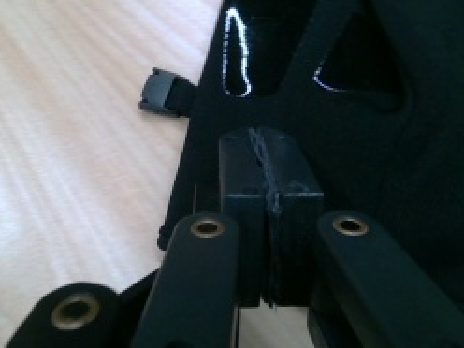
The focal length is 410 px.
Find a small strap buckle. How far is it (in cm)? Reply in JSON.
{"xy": [163, 94], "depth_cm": 12.5}
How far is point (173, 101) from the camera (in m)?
0.121
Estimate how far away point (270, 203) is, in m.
0.076
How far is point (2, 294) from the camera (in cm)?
11.0
